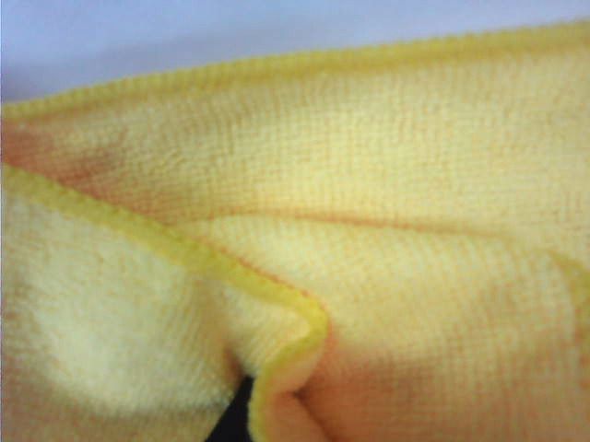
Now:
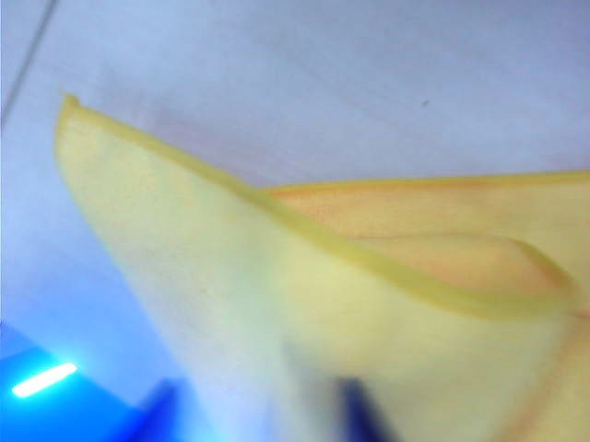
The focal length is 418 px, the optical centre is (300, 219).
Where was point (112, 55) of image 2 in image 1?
out of view
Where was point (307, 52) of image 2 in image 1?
out of view
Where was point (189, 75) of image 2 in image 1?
out of view
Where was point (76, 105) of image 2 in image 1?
out of view
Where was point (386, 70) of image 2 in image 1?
out of view
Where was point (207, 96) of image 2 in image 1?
out of view
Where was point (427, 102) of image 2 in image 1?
out of view
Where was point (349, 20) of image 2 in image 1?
out of view
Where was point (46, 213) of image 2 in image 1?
out of view
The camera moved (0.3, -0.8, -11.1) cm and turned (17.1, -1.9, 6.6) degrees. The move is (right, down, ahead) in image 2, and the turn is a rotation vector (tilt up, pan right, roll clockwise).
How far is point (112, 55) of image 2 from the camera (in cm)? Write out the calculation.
Match in image 1: out of view, so can't triangulate
Estimated depth ≈ 18.4 cm
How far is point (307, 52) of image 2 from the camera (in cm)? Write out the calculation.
Match in image 1: out of view, so can't triangulate
Estimated depth ≈ 17.1 cm
